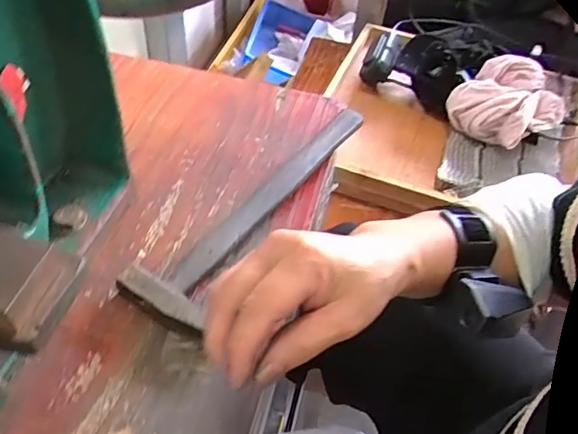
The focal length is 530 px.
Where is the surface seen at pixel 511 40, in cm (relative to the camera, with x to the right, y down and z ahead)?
(40.9, -32.4, 97.7)

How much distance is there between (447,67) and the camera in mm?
874

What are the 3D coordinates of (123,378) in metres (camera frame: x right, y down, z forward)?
(-0.105, 0.103, 0.337)

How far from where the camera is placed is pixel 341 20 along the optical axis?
145.7cm

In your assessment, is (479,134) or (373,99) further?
(373,99)

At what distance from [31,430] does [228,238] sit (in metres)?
0.18

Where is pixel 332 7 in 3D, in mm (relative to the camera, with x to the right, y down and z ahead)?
(138, -663, 1678)

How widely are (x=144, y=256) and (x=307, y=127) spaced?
21.9 cm

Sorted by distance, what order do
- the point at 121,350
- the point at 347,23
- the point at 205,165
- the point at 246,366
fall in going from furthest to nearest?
the point at 347,23
the point at 205,165
the point at 121,350
the point at 246,366

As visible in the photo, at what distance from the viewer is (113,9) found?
0.39 m

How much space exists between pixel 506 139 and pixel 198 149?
18.73 inches

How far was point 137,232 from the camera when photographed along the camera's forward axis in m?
0.42

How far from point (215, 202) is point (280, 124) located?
119 mm

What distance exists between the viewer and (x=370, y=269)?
28.6 centimetres

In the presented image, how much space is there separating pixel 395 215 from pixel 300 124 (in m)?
0.27

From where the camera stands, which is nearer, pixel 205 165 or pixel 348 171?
pixel 205 165

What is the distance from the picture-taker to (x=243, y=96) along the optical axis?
543mm

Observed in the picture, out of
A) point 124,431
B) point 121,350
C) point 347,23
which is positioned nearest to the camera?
point 124,431

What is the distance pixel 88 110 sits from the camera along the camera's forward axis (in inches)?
15.35

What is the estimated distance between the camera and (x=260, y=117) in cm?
52.2

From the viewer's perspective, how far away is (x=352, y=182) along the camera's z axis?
2.439ft

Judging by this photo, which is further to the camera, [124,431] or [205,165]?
[205,165]

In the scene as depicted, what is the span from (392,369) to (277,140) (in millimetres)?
297
